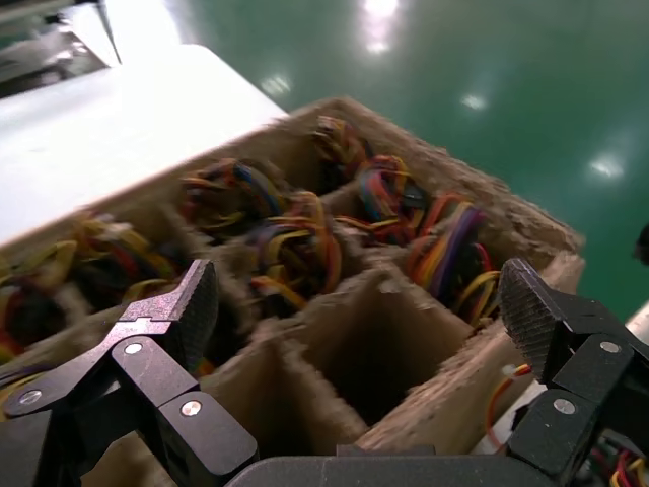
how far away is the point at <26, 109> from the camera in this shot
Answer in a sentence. From where the picture was taken, the point at <26, 109> is about 88.8 cm away.
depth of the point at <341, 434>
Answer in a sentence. From the lens, the point at <341, 434> is about 24.6 cm away.
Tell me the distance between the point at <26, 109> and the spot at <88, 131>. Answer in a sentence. Going straight from the point at <26, 109> to the spot at <88, 131> covers 16.7 cm.
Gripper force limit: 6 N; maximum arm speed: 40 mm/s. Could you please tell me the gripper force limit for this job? 6 N
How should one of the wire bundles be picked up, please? Grip the bundle gently around its middle and lift it slowly so that the wires don't snag or pull loose.
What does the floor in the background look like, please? Green and shiny, with light reflections
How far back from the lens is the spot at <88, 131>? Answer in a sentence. The distance between the lens and the spot at <88, 131> is 84.1 cm.
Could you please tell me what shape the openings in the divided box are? The openings are roughly square or rectangular, with rough, worn edges.
